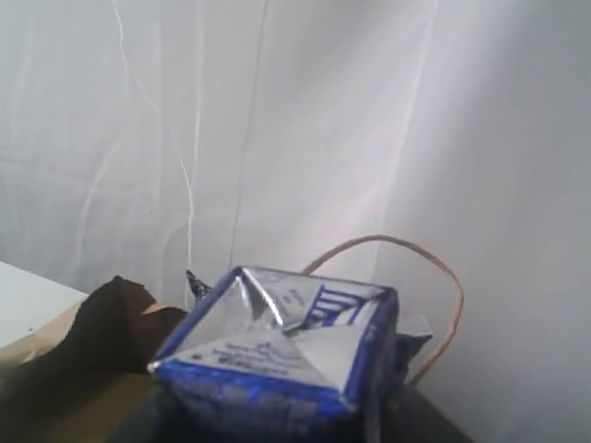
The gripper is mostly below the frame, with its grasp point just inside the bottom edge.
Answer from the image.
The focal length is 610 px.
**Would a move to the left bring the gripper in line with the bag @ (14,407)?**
yes

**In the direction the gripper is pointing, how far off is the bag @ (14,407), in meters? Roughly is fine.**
0.09 meters

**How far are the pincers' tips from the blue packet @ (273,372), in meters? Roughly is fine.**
0.02 meters

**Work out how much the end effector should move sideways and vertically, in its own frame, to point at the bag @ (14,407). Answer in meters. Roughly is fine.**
0.09 meters to the left, 0.05 meters down

